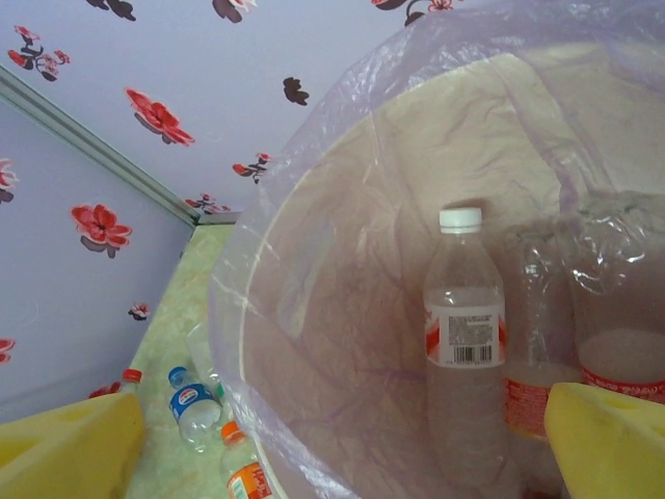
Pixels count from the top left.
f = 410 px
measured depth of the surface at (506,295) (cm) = 32.9
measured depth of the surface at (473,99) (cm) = 24.3
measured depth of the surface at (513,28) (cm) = 21.4
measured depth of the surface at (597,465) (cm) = 7.6
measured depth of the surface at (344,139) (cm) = 25.8
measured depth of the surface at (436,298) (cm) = 32.1
